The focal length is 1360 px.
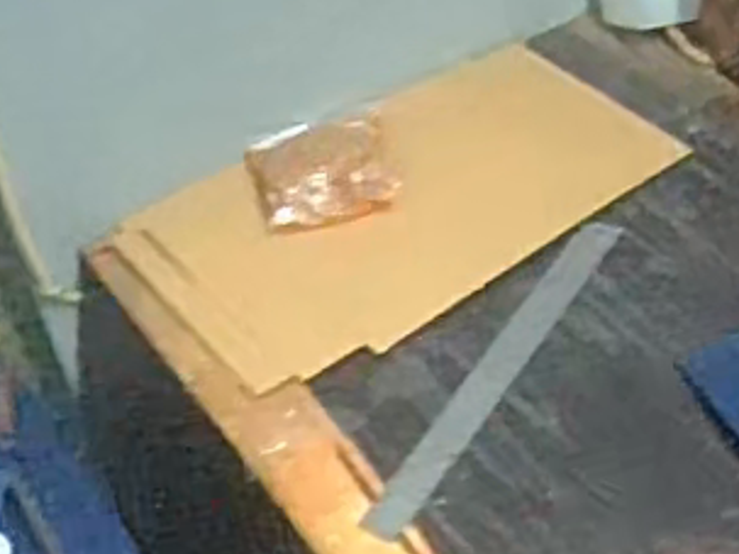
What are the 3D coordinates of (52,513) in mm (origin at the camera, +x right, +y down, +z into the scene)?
(-177, 133, 784)

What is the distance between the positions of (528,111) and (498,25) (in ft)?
1.039

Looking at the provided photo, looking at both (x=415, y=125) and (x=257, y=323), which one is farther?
(x=415, y=125)

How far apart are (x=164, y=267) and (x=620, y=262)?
0.346 meters

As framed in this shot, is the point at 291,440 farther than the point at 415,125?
No

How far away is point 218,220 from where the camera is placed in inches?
42.87

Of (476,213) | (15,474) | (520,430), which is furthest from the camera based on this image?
(476,213)

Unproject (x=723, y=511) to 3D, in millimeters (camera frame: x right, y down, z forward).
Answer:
(225, 149, 848)

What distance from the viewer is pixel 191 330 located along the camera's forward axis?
39.54 inches

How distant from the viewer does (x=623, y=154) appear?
1.079 metres

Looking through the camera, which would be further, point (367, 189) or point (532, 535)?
point (367, 189)

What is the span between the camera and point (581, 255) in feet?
3.354

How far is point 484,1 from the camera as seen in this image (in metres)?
1.397

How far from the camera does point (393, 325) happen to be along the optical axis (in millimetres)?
981

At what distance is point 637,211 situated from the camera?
105.8 centimetres

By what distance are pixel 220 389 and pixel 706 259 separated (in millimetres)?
370

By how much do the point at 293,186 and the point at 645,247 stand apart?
0.273 meters

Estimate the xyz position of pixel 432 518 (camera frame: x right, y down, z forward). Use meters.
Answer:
(0.040, 0.152, 0.858)

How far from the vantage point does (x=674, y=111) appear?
1.146 meters

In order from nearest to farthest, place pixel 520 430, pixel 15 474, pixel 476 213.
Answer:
1. pixel 15 474
2. pixel 520 430
3. pixel 476 213

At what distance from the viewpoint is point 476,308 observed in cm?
99.5

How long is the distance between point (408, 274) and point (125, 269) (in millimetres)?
219

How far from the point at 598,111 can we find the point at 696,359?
26.4cm
